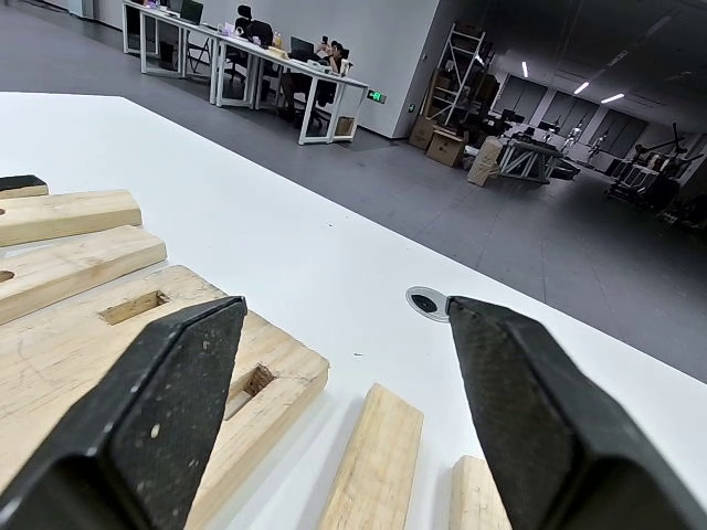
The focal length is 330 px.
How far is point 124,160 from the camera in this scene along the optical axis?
16.64 inches

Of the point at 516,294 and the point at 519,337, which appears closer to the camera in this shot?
the point at 519,337

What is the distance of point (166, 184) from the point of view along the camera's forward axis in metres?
0.401

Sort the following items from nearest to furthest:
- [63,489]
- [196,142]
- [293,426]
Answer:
[63,489]
[293,426]
[196,142]

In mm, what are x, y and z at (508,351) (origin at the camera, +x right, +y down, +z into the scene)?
(32, 13, 68)

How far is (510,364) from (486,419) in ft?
0.063

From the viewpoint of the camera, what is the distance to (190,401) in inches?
2.78

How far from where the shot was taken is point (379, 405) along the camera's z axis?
7.93 inches

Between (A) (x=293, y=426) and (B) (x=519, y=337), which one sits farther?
(A) (x=293, y=426)

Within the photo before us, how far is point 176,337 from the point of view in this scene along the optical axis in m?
0.068

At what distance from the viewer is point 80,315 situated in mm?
185

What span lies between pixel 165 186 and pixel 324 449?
1.182 ft

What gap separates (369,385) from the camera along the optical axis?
239 millimetres

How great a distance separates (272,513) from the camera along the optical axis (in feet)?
0.526

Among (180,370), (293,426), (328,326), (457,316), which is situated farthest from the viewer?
(328,326)

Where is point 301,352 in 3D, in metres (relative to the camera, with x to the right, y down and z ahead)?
(-0.030, 0.042, 0.210)

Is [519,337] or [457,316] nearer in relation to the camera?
[519,337]

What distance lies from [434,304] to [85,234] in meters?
0.321

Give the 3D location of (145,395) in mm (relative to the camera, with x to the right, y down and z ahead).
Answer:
(-34, 18, 57)

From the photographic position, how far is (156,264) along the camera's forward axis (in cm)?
27.8

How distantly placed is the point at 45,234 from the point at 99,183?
135 millimetres

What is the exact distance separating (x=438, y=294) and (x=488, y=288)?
0.297 feet

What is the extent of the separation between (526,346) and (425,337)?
0.803ft
